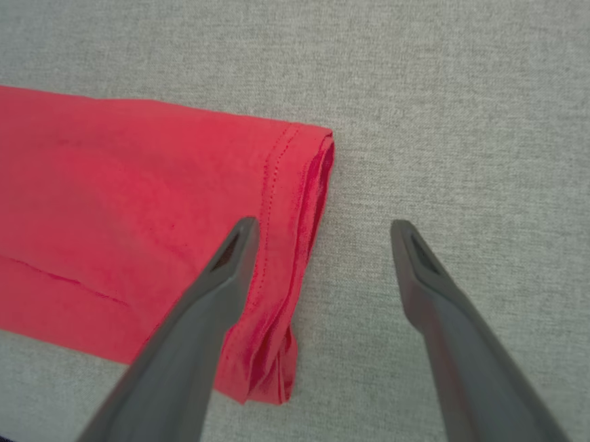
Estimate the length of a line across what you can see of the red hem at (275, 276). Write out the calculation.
Real size ~ 11.5 cm
Edges: (251, 399), (305, 132)
Apparent size = sqrt((305 - 251)**2 + (399 - 132)**2) = 272 px
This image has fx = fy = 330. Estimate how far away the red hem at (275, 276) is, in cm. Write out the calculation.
Depth = focal length * real size / apparent size = 330 * 11.5 / 272 = 14.0 cm
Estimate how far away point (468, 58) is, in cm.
14.9
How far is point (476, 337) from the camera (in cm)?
6.6
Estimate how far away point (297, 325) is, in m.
0.148
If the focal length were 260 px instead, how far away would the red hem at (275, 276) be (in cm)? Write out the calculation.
Depth = focal length * real size / apparent size = 260 * 11.5 / 272 = 11.0 cm
